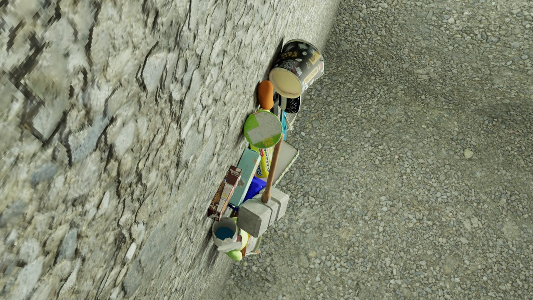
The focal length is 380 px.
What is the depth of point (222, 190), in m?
0.980
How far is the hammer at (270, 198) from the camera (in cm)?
111.0
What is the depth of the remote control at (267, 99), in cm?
116.5
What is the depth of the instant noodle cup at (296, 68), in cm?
105.2
